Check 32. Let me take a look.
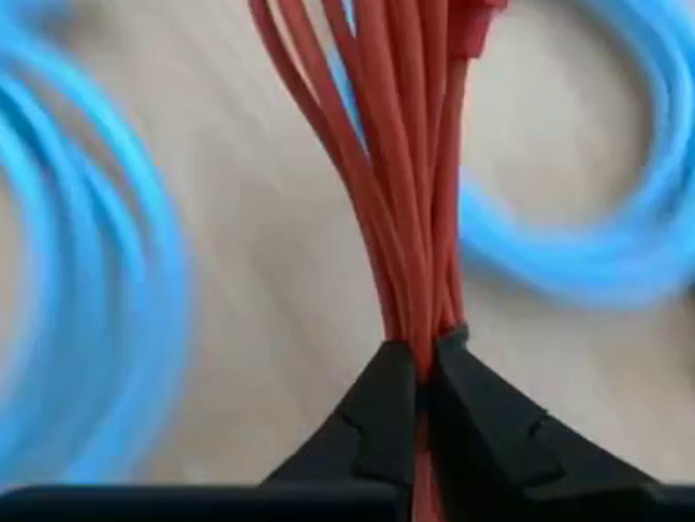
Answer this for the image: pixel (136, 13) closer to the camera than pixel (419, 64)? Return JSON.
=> {"estimate": false}
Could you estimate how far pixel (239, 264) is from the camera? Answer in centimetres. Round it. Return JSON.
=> {"estimate_cm": 16}
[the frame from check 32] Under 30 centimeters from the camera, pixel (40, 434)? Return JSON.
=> {"estimate": true}
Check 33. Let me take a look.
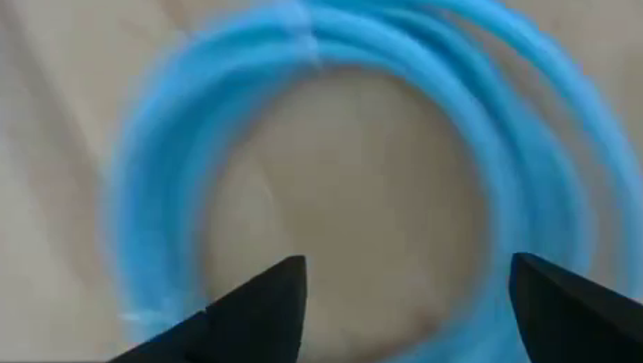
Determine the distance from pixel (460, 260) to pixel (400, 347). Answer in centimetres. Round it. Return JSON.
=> {"estimate_cm": 3}
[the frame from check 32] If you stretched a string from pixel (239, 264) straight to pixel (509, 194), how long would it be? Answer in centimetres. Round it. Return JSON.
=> {"estimate_cm": 9}
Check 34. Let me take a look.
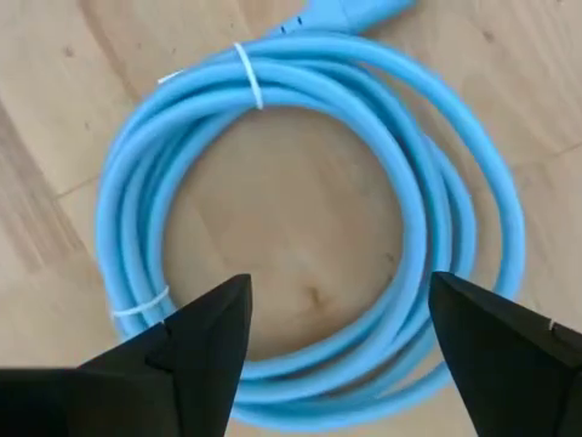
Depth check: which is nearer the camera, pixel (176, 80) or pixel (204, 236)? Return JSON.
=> {"estimate": "pixel (176, 80)"}
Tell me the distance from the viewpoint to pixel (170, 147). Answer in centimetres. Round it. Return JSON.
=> {"estimate_cm": 14}
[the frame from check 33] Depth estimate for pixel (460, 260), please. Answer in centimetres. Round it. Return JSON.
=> {"estimate_cm": 13}
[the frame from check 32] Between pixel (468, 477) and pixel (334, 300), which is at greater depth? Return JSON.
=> {"estimate": "pixel (334, 300)"}
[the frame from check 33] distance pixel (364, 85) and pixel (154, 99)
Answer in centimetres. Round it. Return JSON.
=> {"estimate_cm": 6}
